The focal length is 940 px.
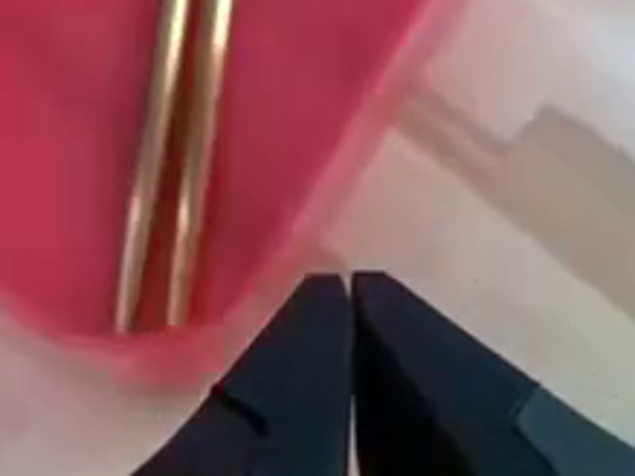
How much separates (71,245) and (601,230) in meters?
0.103

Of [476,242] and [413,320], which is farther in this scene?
[476,242]

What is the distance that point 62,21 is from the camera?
20.0 cm

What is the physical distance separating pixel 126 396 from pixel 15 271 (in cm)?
3.3

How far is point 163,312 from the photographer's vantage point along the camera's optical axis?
17.8 cm

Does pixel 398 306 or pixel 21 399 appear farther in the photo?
pixel 21 399

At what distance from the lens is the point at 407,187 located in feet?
0.621

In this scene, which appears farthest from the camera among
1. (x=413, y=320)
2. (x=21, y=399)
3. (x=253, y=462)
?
(x=21, y=399)

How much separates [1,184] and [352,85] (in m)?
0.074

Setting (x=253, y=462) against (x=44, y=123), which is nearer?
(x=253, y=462)

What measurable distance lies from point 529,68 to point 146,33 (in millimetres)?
82

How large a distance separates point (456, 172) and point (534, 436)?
0.125 metres

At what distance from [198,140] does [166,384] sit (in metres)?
0.049

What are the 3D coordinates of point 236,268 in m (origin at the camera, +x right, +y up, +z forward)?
(-0.016, -0.006, 0.181)

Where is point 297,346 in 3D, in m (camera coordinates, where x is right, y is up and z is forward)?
(-0.002, -0.009, 0.084)

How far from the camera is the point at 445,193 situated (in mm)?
189

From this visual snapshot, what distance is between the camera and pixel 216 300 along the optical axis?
0.588 ft

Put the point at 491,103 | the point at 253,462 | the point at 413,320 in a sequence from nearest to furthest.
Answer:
the point at 253,462
the point at 413,320
the point at 491,103

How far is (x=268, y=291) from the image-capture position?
180mm

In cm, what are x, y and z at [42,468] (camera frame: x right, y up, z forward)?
(-4.9, -4.0, 16.8)

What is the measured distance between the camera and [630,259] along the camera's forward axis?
0.186 metres

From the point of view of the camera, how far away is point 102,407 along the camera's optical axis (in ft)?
0.564

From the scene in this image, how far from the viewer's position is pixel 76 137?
191 millimetres
